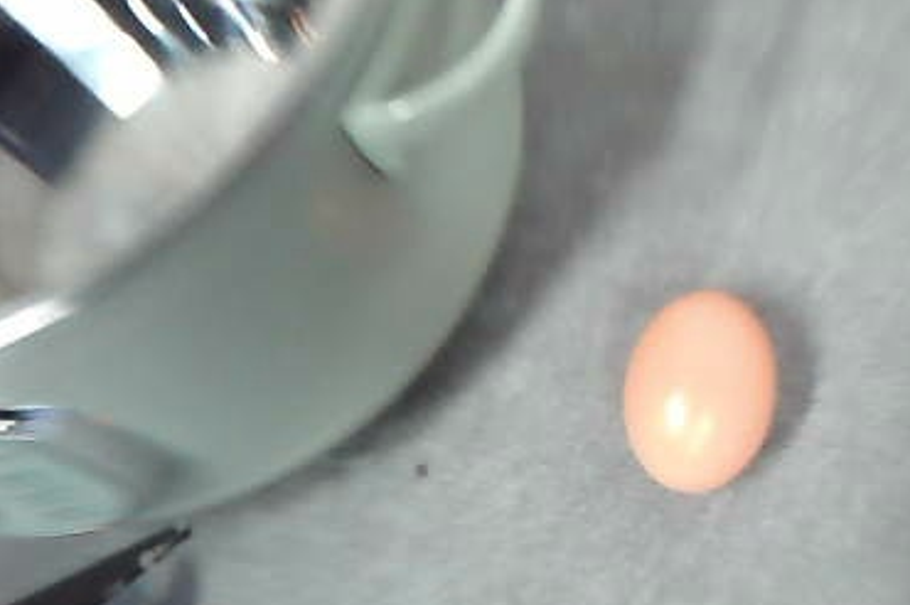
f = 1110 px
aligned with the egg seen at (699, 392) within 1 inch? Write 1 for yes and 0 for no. 0
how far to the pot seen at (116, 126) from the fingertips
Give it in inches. 13.2
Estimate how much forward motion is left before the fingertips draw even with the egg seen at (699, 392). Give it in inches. 6.3
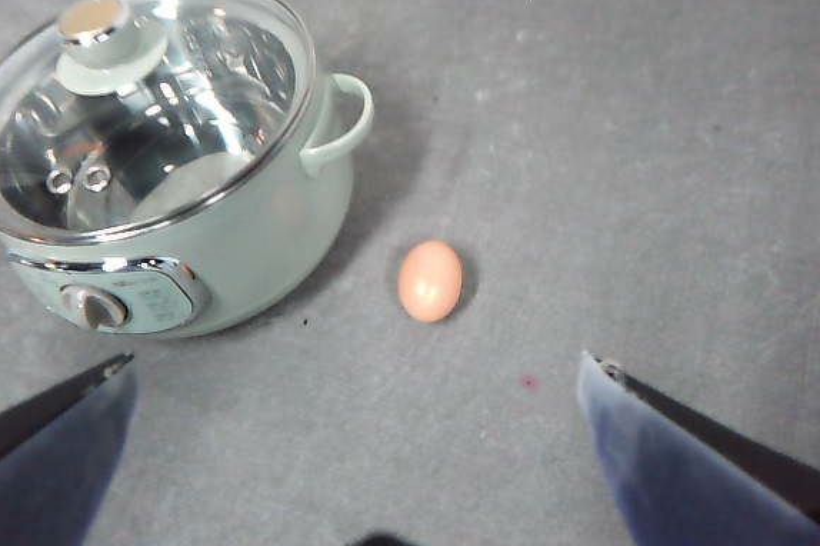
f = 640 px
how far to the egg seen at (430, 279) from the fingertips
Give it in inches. 11.3
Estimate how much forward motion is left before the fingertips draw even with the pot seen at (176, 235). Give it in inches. 8.8
